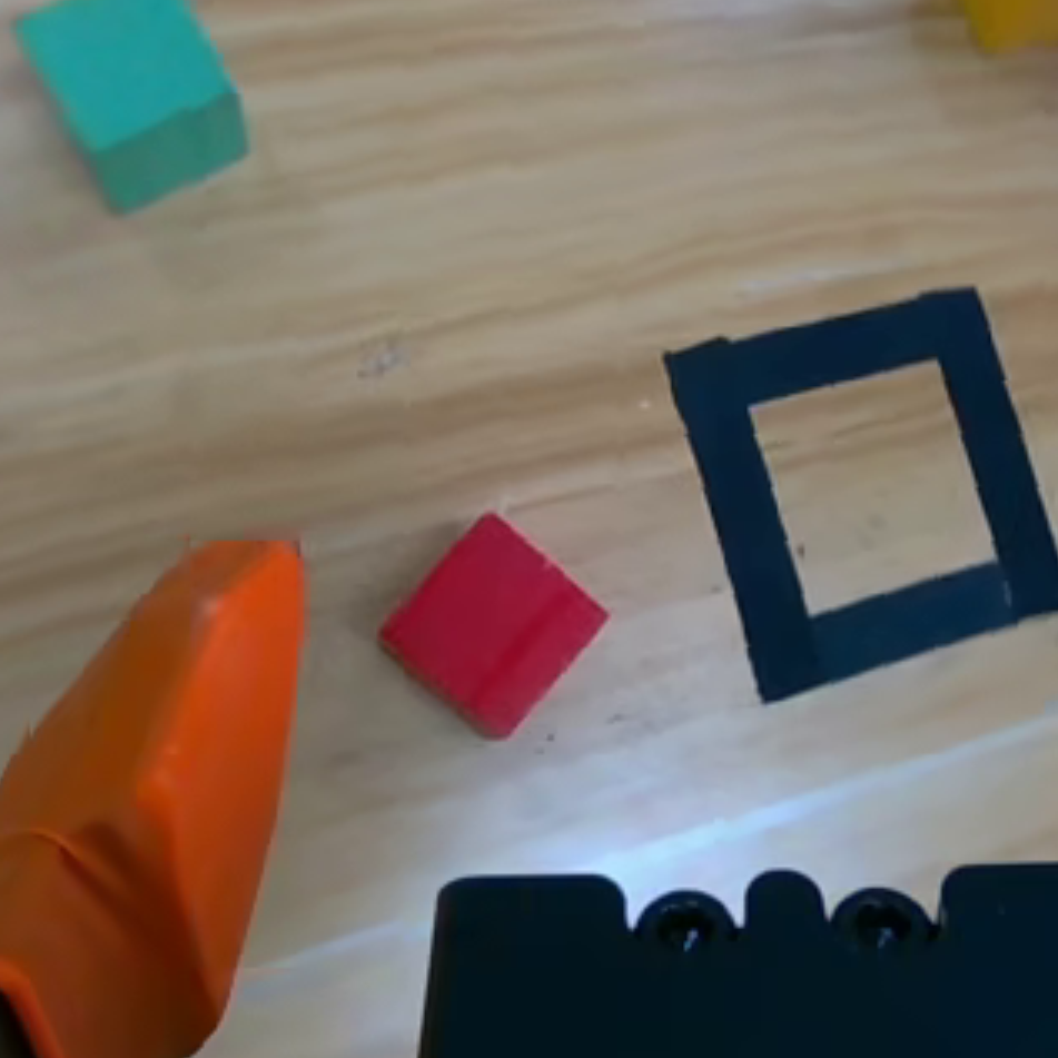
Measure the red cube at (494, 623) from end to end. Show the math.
Actual size ~ 4.1 cm
Edge pixels: (437, 691), (548, 562)
Size in the image = sqrt((548 - 437)**2 + (691 - 562)**2) = 170 px
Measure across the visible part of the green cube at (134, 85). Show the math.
Actual size ~ 4.1 cm
Edge pixels: (64, 124), (210, 45)
Size in the image = sqrt((210 - 64)**2 + (124 - 45)**2) = 166 px
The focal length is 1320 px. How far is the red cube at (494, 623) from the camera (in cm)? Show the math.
Distance from the camera = focal length * actual size / size in the image = 1320 * 4.1 / 170 = 31.8 cm
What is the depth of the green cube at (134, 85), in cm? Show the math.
Distance from the camera = focal length * actual size / size in the image = 1320 * 4.1 / 166 = 32.6 cm
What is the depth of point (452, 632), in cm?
31.4
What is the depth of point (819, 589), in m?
0.376
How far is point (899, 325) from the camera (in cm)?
39.5
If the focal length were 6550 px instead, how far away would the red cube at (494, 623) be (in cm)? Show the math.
Distance from the camera = focal length * actual size / size in the image = 6550 * 4.1 / 170 = 158.0 cm
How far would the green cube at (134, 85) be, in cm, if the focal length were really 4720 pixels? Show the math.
Distance from the camera = focal length * actual size / size in the image = 4720 * 4.1 / 166 = 116.6 cm
